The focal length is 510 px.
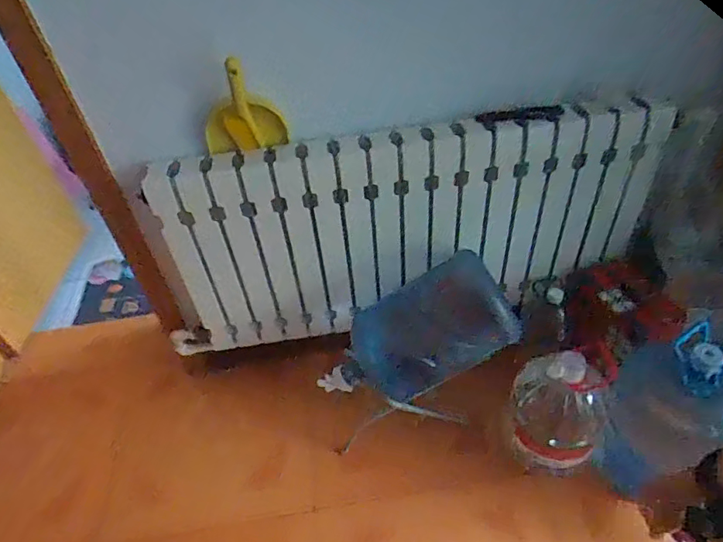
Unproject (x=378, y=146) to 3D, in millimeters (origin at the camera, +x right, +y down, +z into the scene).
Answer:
(38, -274, 1119)

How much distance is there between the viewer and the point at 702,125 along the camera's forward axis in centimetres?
118.3

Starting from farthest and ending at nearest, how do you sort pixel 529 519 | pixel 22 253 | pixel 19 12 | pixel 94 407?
pixel 22 253 > pixel 94 407 > pixel 529 519 > pixel 19 12

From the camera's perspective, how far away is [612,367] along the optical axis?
1172 millimetres

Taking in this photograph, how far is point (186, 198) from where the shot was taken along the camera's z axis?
1.110 m

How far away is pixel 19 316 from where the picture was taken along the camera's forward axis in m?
2.066

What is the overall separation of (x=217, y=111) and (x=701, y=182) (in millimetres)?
1166

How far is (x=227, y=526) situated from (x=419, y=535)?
0.500 meters

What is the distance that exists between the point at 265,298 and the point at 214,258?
6.96 inches

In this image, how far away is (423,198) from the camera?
119.0 centimetres

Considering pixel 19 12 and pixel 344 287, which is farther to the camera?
pixel 344 287

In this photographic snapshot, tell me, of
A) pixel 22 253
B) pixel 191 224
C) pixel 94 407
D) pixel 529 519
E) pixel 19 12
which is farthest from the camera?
pixel 22 253

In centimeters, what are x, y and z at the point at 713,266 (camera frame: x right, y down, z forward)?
(93.6, -1.2, 137.3)

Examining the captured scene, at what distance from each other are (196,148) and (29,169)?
111.7 centimetres

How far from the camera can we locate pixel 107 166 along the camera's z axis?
3.706ft

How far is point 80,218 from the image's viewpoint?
77.42 inches

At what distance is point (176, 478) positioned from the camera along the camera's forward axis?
137.9 cm

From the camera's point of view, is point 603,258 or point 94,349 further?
point 94,349

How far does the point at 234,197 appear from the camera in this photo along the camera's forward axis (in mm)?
1139

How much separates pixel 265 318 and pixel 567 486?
2.996 ft

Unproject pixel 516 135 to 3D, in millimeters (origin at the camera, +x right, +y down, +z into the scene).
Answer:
(347, -303, 1143)

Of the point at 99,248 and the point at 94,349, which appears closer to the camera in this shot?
the point at 94,349

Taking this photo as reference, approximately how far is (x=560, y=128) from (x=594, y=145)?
0.100 m
